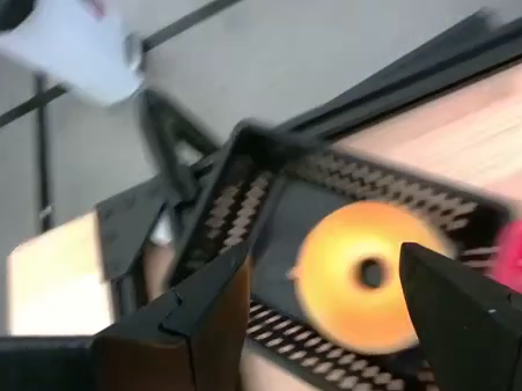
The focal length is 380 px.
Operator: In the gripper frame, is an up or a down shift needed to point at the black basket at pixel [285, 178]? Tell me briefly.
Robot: It's down.
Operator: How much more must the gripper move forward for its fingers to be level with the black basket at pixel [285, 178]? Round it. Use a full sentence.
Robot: Along the gripper's pointing direction, the black basket at pixel [285, 178] lies ahead of the fingertips by 6 in.
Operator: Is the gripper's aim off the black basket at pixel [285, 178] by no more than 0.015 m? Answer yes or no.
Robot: no
